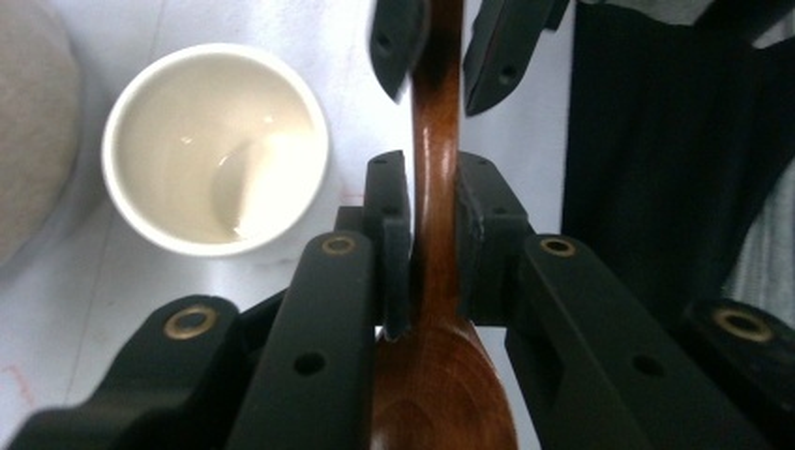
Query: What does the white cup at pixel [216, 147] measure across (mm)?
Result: approx. 62 millimetres
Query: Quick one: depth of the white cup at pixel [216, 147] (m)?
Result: approx. 0.164 metres
